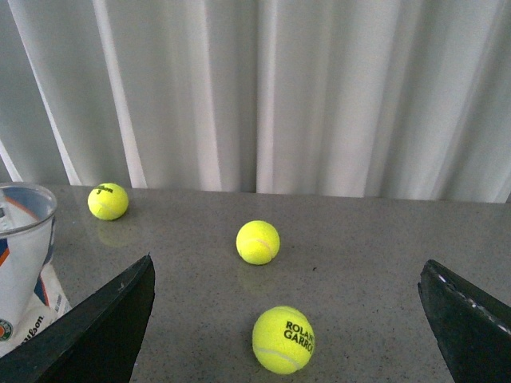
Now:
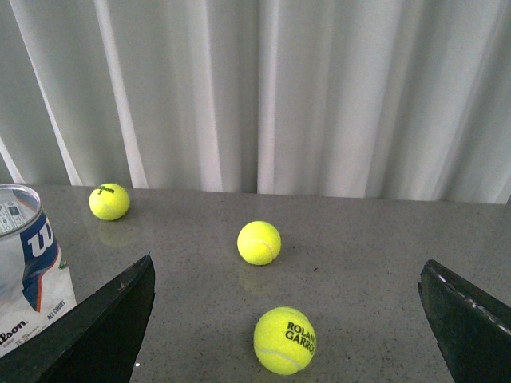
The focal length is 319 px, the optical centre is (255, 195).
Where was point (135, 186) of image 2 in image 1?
[134, 186]
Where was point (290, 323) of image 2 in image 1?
[288, 322]
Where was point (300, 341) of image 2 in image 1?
[299, 341]
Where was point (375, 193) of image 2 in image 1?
[374, 192]
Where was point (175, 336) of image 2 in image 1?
[173, 335]
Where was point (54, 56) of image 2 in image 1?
[53, 55]
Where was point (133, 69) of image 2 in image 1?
[132, 68]
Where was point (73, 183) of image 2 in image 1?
[71, 183]
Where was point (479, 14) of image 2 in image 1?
[478, 13]
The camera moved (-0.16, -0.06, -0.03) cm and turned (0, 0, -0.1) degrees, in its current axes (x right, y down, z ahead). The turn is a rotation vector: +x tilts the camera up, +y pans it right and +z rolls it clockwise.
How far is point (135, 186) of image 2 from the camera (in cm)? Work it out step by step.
Match in image 1: (134, 186)
Lens distortion: small
Corrected for the turn = (134, 186) rotated by (0, 0, 0.1) degrees = (134, 186)
Shift in x = 134 - 135 = -1 px, too small to triangulate
Depth by eye ≈ 72.2 cm
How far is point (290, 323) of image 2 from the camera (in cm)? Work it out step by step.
Match in image 1: (288, 322)
Lens distortion: small
Corrected for the turn = (288, 322) rotated by (0, 0, 0.1) degrees = (288, 322)
Shift in x = 288 - 290 = -2 px, too small to triangulate
Depth by eye ≈ 32.7 cm
